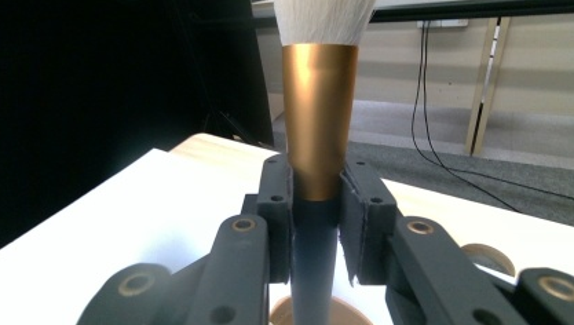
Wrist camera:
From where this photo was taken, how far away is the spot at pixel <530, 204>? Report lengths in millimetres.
1188 mm.

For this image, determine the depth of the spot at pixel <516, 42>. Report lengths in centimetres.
106.6 cm.

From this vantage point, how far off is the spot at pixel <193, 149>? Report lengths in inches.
22.9 in.

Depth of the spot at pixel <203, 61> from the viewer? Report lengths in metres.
1.290 m.

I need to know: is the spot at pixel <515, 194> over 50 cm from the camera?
Yes.

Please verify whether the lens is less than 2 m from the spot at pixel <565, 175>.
Yes.

